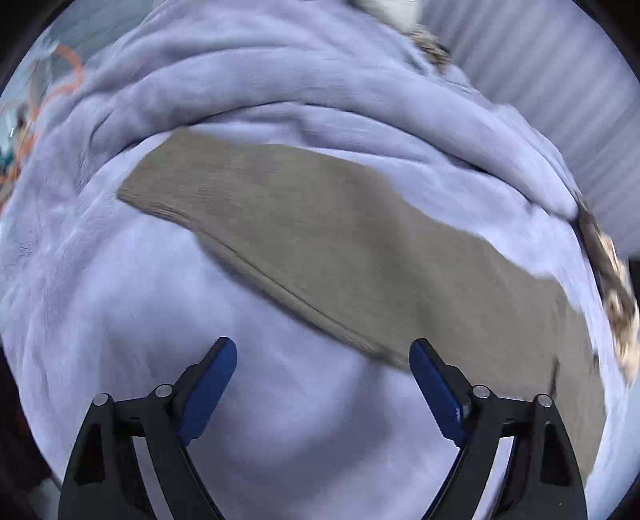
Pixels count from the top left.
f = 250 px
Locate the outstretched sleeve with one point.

(320, 236)

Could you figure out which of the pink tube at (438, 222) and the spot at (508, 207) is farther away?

not in frame

